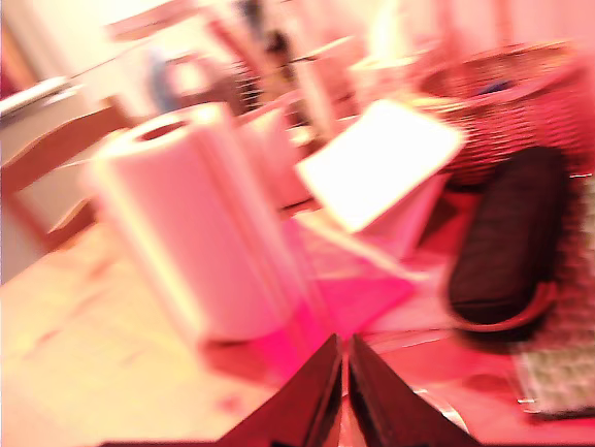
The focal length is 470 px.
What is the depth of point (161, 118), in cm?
42.7
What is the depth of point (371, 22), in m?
0.759
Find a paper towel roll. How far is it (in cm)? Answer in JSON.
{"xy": [172, 183], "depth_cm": 37.0}
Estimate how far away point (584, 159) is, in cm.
53.0
